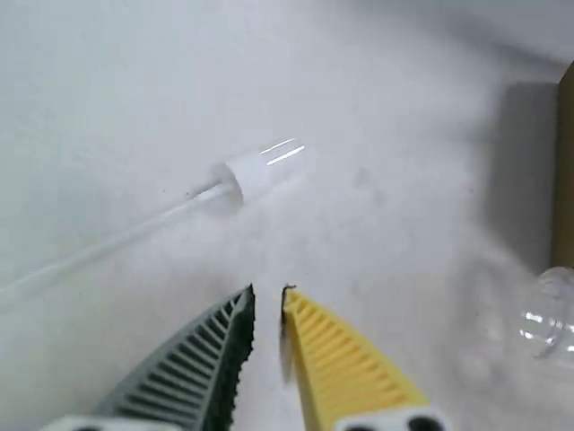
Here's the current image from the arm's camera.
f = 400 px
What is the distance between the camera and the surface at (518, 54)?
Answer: 29.6cm
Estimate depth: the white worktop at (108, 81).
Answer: 26.8cm
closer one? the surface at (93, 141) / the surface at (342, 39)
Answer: the surface at (93, 141)
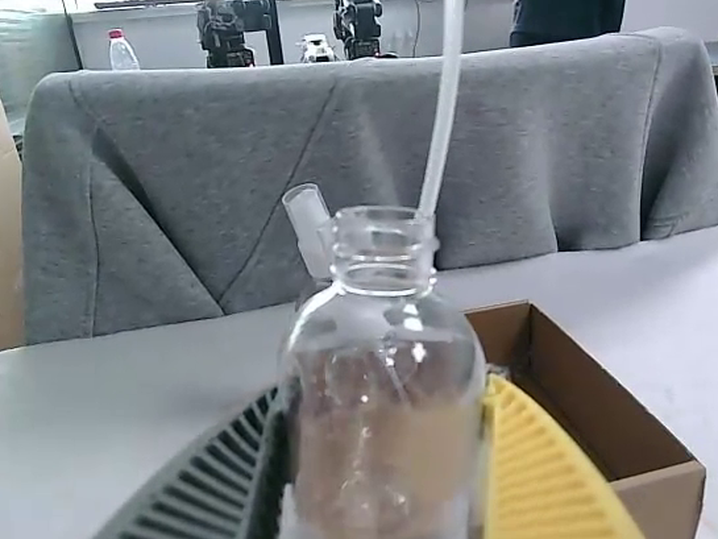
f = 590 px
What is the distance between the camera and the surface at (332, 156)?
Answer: 39.7cm
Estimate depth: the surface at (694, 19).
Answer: 206.0cm
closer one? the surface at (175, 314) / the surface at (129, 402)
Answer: the surface at (129, 402)
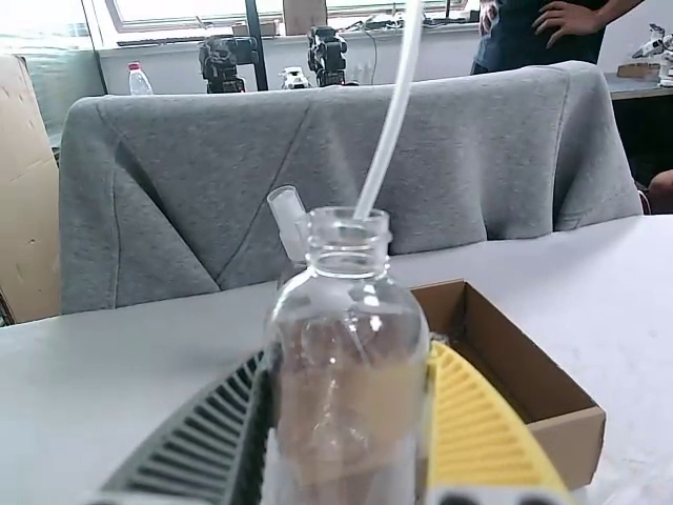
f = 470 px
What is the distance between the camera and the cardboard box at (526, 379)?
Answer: 29.1cm
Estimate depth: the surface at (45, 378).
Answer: 37.2cm
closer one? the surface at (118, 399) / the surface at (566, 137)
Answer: the surface at (118, 399)
